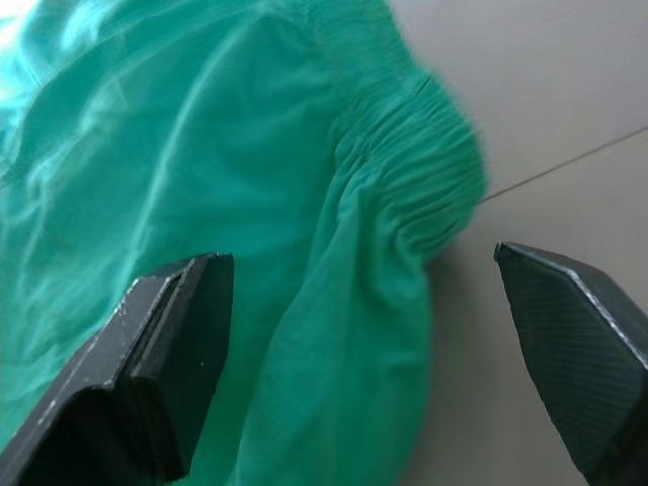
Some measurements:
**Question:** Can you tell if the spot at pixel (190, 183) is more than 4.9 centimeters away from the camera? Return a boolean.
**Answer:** True

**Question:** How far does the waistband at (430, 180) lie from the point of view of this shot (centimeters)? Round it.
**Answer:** Approx. 10 centimeters

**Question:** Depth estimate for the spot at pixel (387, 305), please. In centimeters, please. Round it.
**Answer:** Approx. 10 centimeters

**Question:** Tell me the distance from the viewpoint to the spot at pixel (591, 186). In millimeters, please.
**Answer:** Approx. 116 millimeters

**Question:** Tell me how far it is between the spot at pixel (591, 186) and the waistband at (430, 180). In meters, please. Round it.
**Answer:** Approx. 0.05 meters

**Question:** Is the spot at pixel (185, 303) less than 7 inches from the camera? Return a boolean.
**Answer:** True

